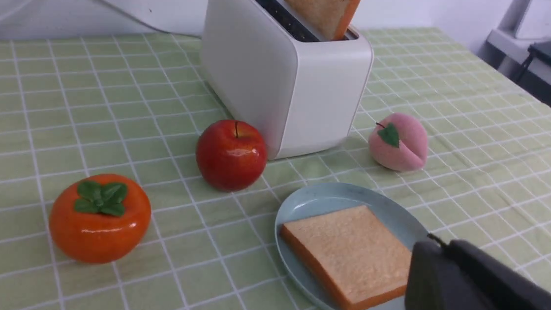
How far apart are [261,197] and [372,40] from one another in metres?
0.630

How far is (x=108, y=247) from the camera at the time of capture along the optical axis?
372 millimetres

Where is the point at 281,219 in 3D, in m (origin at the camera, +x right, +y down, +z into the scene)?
(0.007, 0.070, 0.484)

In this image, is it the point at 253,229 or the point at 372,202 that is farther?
the point at 372,202

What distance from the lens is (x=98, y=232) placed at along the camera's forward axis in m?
0.364

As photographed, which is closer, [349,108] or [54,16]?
[349,108]

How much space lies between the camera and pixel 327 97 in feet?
1.714

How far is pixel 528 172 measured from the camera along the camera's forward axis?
72.9 cm

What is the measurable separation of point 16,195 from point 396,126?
0.453 meters

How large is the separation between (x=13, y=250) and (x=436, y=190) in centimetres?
52.0

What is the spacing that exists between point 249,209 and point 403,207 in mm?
185

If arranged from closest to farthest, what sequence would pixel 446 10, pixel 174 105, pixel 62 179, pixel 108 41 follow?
pixel 62 179 < pixel 174 105 < pixel 108 41 < pixel 446 10

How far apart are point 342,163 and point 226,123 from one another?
0.661 feet

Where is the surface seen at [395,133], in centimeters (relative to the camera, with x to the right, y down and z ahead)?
(15.8, -2.8, 59.0)

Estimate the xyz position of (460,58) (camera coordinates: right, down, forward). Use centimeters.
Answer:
(43.6, -22.8, 106.5)

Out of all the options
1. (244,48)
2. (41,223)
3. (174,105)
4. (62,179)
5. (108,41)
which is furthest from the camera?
(108,41)

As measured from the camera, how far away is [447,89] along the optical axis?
90.7 centimetres

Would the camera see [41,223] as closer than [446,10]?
Yes

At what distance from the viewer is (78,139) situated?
20.34 inches

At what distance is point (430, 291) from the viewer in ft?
0.315

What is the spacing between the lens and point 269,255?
0.455 metres

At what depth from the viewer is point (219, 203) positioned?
1.629 feet

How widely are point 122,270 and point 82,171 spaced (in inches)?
5.45
